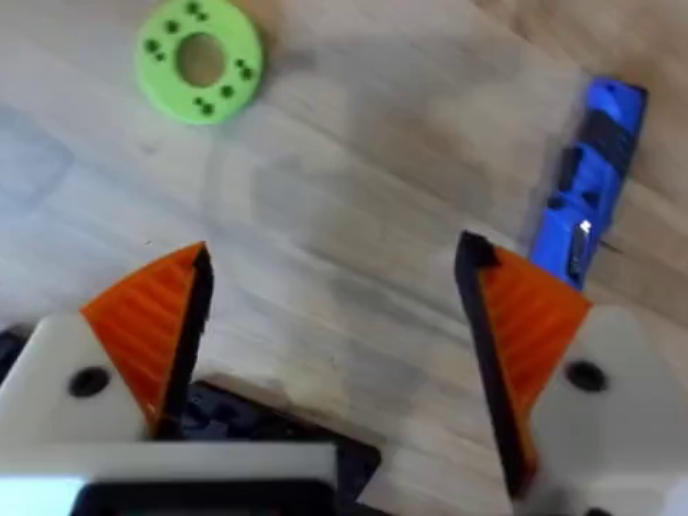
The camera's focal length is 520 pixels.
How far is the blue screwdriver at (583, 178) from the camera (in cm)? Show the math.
Real size: about 4.8 cm
Edge pixels: (561, 170), (619, 191)
Size in pixels = sqrt((619 - 561)^2 + (191 - 170)^2) = 62 px
Depth = focal length * real size / size in pixels = 520 * 4.8 / 62 = 40.3 cm
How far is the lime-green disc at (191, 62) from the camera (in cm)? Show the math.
Real size: about 9.0 cm
Edge pixels: (136, 62), (261, 62)
Size in pixels = 261 - 136 = 125 px
Depth = focal length * real size / size in pixels = 520 * 9.0 / 125 = 37.4 cm
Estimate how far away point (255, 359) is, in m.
0.472
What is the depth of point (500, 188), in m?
0.447
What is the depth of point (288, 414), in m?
0.489
